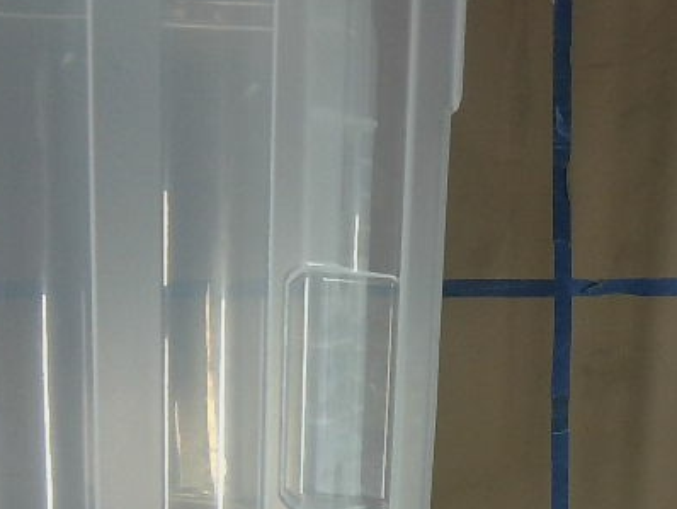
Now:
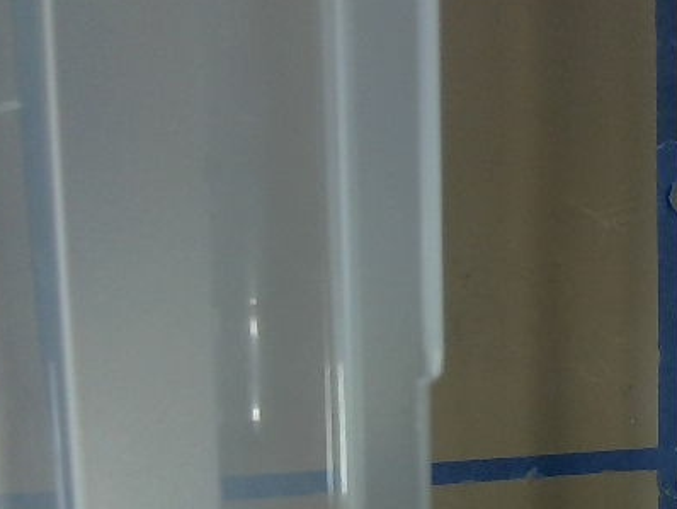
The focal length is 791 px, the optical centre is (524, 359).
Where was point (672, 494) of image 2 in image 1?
out of view
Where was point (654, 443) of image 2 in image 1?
out of view
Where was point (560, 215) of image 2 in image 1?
out of view
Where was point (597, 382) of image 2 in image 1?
out of view
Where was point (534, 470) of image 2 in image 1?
out of view
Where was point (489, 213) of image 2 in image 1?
out of view
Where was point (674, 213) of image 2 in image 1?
out of view
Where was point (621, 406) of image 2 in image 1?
out of view
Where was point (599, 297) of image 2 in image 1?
out of view
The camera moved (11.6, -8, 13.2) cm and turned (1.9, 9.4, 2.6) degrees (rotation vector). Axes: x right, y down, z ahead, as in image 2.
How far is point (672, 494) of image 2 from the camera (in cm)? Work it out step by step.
In image 1: out of view, so can't triangulate
Depth by eye ≈ 35.6 cm
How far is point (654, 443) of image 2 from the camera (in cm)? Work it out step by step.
In image 1: out of view, so can't triangulate
Depth by eye ≈ 35.1 cm
